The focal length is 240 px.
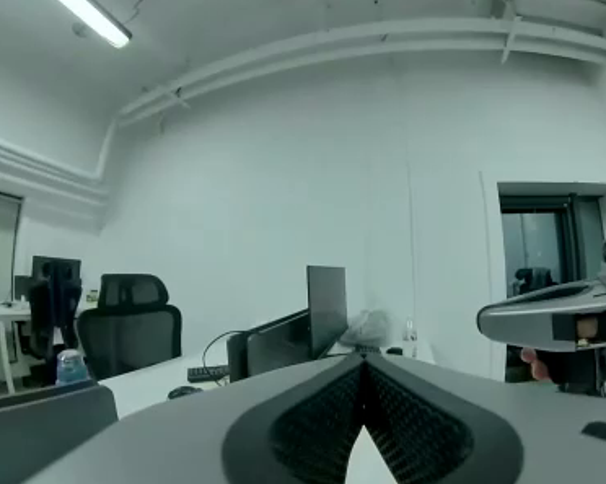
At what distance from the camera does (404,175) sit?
157.2 cm

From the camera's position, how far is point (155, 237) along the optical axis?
247.9cm

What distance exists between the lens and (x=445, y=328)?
1.349 m

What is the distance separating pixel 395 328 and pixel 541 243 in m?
1.399

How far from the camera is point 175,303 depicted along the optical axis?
2.278 metres

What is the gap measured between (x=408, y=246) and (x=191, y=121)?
2.582 metres

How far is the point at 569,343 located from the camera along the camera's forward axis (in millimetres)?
85

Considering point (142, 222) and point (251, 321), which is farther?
point (142, 222)

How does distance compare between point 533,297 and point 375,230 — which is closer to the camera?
point 533,297

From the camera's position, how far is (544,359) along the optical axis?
11.8 centimetres

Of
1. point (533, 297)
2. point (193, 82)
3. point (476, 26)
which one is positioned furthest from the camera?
point (193, 82)

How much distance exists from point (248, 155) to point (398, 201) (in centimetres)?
136.0

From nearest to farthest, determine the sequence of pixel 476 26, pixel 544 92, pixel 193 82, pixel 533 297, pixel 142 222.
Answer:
pixel 533 297
pixel 476 26
pixel 544 92
pixel 193 82
pixel 142 222

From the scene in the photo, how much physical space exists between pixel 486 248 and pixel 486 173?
1.709 ft

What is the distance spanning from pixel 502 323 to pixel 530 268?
80.05 inches

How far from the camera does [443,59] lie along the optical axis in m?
1.529

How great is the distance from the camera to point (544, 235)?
1.357m

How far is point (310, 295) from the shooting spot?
2.848 ft

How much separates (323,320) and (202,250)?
158.5 centimetres

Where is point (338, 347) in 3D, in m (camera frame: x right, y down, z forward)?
(0.183, 0.609, 1.343)

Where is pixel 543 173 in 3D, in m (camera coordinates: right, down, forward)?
(1.625, -0.475, 1.149)

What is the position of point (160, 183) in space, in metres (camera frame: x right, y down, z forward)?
(-1.567, -0.614, 2.570)

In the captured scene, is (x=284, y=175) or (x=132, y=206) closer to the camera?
(x=284, y=175)
